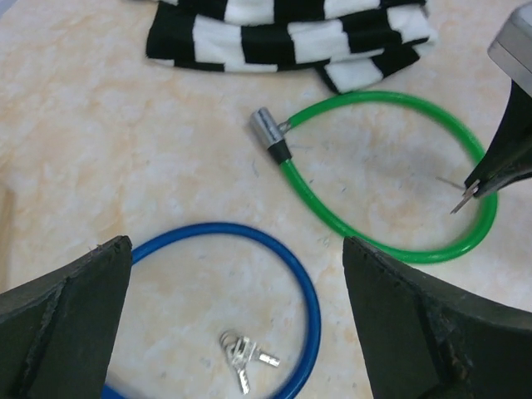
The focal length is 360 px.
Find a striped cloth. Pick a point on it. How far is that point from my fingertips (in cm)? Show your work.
Where the fingertips would meet: pixel (236, 246), depth: about 14.9 cm
Striped cloth: pixel (359, 46), depth: about 37.9 cm
Forward = object depth - fingertip depth = 37.9 - 14.9 = 23.0 cm
Right of the fingertips: about 13.0 cm
Down from the fingertips: about -18.2 cm
Distance = sqrt(forward^2 + right^2 + down^2) = sqrt(23.0^2 + 13.0^2 + (-18.2)^2) = 32.1 cm
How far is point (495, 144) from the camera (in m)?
0.255
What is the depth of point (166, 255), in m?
0.336
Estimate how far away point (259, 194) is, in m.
0.359
